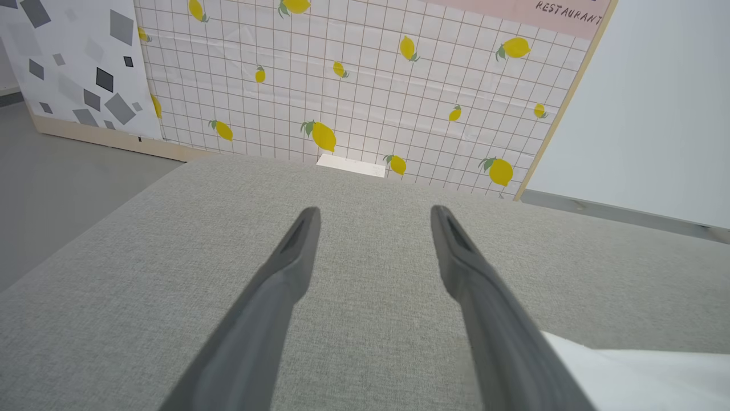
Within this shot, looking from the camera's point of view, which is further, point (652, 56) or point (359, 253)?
point (652, 56)

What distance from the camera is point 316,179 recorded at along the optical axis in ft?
1.32

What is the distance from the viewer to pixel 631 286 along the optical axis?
29.0 cm

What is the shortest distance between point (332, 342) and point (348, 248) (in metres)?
0.10

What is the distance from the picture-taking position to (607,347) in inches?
8.77

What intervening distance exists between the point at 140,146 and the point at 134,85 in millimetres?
235

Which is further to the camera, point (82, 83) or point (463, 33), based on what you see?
point (82, 83)

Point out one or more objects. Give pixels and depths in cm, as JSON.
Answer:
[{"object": "garment", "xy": [639, 377], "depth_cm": 20.2}, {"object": "lemon-print grid panel", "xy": [354, 85], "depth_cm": 82.9}]

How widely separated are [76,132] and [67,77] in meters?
0.22

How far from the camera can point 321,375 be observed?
0.18 m

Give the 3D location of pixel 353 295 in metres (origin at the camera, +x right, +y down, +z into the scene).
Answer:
(-0.008, 0.084, 0.237)

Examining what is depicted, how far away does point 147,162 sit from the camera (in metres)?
1.01

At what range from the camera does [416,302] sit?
23.8cm

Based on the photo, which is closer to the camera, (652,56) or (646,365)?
(646,365)

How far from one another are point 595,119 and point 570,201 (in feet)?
1.15

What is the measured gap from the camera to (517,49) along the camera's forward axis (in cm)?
73.6

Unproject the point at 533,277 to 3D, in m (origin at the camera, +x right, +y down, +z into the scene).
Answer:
(0.173, 0.083, 0.282)

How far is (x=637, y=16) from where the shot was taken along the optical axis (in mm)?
794
